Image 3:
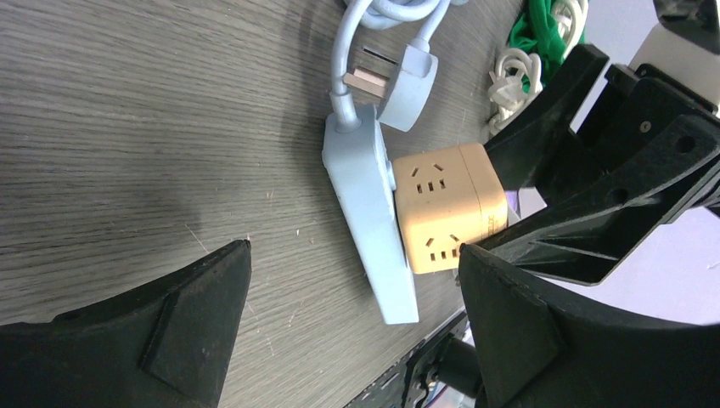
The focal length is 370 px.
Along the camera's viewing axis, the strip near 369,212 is 20 cm out.
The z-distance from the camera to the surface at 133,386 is 7 cm.
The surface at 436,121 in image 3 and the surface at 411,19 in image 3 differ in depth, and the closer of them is the surface at 411,19 in image 3.
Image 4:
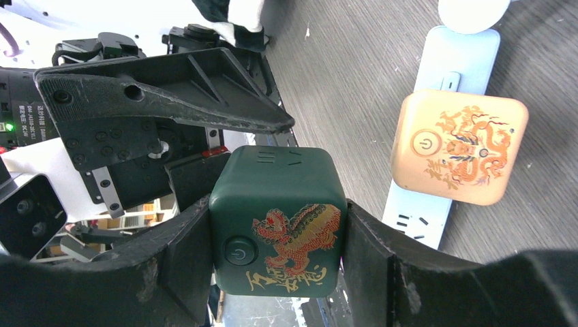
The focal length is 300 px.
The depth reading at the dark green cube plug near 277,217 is 11 cm.
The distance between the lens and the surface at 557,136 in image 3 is 24 cm.
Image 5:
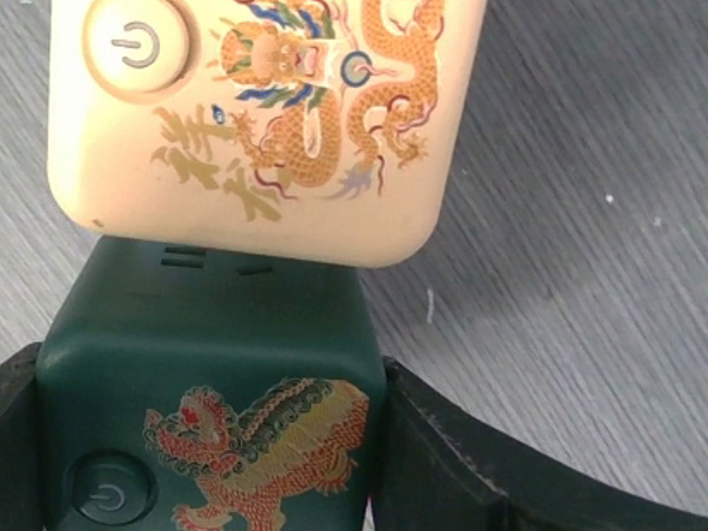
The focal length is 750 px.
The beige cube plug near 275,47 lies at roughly 9 cm from the camera.
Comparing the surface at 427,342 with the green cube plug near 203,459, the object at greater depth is the surface at 427,342.
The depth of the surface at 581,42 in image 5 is 17 cm.
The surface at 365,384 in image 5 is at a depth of 11 cm.
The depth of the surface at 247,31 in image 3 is 15 cm.
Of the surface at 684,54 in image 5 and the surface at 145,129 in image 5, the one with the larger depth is the surface at 684,54 in image 5.
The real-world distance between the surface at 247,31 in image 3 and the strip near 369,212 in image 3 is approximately 10 cm.
